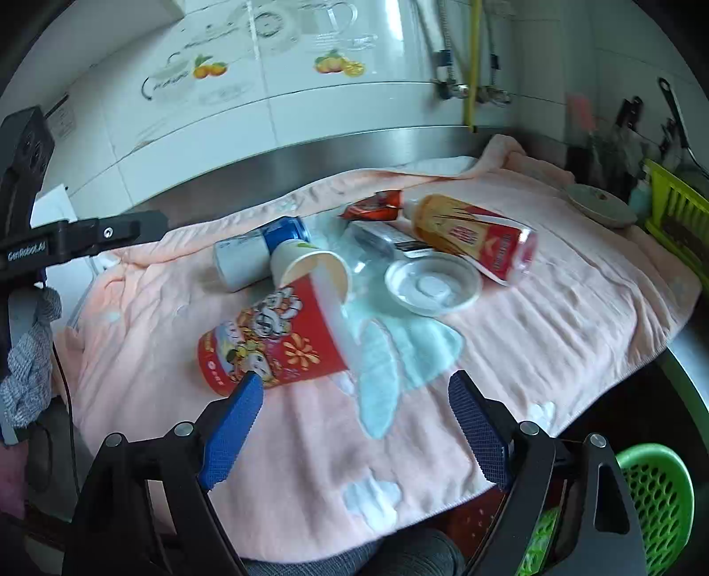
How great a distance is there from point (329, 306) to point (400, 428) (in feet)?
0.321

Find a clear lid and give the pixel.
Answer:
(432,283)

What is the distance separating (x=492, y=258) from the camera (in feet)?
0.779

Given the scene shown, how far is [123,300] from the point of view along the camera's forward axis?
0.323 meters

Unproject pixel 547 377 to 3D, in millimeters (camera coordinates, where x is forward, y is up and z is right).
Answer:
(178, -63, 160)

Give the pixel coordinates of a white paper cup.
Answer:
(306, 263)

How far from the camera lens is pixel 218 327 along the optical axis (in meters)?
0.187

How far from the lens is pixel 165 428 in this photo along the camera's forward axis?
17.9 centimetres

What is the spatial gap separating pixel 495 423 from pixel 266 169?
0.515 meters

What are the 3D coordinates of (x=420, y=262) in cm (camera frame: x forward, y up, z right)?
(29.1, 4.4, 7.3)

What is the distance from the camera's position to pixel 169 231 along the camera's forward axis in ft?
1.454

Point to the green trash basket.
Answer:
(655,496)

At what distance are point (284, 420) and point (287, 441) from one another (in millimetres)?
18

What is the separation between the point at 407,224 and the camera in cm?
37.0

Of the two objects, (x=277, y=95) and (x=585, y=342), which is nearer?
(x=585, y=342)

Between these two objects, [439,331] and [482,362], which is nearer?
[482,362]

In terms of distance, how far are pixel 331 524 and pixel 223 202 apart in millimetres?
519

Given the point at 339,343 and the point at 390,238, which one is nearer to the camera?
the point at 339,343

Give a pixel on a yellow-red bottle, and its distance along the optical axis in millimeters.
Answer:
[474, 239], 252 millimeters

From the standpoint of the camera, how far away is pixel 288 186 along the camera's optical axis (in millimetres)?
479

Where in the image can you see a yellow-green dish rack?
(678,217)

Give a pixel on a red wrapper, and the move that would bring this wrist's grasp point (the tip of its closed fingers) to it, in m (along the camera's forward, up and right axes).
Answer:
[375,205], offset (0.237, 0.172, 0.029)

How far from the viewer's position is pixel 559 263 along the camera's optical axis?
0.277m
